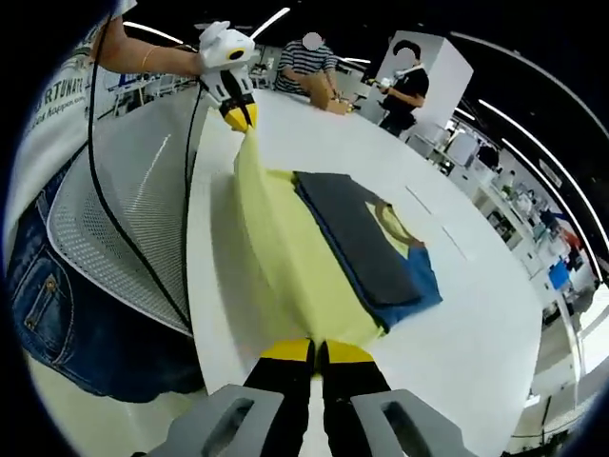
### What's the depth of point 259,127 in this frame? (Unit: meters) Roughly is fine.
The camera is 0.56 m from point 259,127.

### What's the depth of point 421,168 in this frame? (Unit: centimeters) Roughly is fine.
Around 80 cm.

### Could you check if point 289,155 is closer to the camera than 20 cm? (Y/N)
N

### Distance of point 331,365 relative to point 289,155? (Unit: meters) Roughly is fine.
I'd say 0.48 m.

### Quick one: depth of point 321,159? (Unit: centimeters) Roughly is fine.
It's about 49 cm away.

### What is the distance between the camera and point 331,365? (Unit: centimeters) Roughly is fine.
Somewhere near 8 cm.

